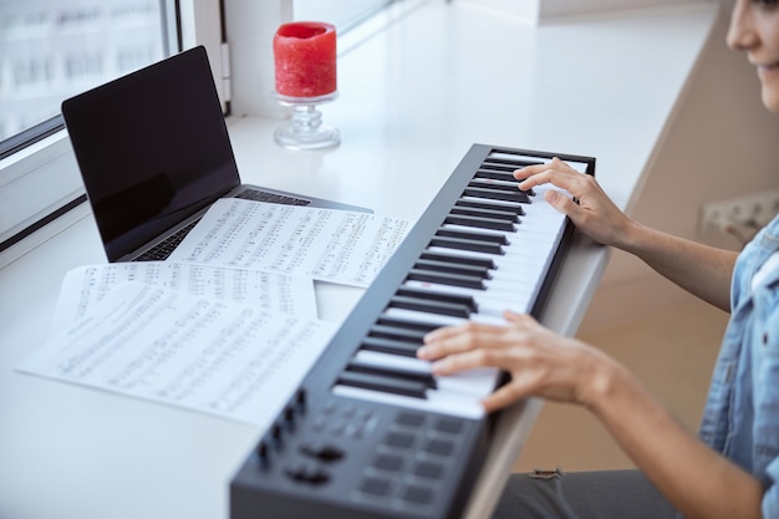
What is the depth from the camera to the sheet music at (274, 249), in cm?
123.2
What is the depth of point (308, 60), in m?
1.522
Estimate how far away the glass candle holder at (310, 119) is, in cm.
157.7
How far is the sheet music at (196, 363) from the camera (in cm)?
99.9
